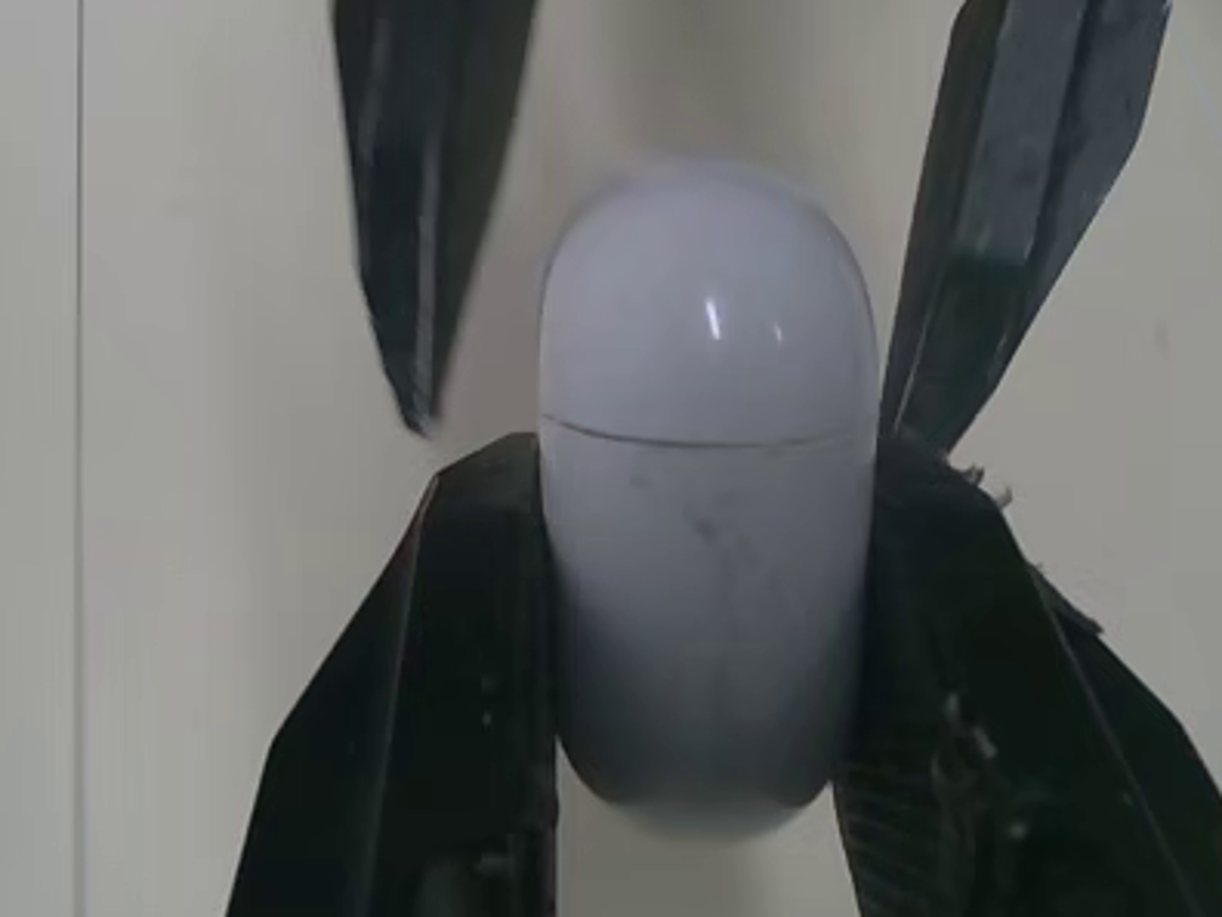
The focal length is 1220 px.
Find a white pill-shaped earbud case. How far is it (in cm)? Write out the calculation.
Position in the image: (708, 520)
Edge pixels: (708, 165), (708, 832)
Span in pixels = 832 - 165 = 667 px
True span: about 4.1 cm
Depth = focal length * true span / span in pixels = 1220 * 4.1 / 667 = 7.5 cm
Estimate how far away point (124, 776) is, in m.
0.240
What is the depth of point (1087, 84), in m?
0.102
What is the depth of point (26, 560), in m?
0.263
